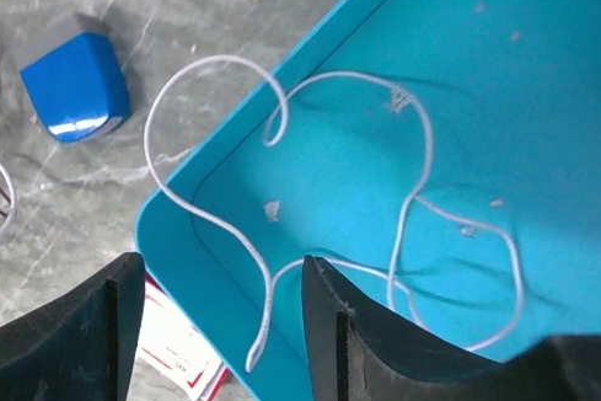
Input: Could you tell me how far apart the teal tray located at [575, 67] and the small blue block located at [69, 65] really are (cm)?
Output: Estimated: 21 cm.
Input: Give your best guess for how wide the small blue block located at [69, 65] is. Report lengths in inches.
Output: About 2 in.
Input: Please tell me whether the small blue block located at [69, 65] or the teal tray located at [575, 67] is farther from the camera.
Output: The small blue block is more distant.
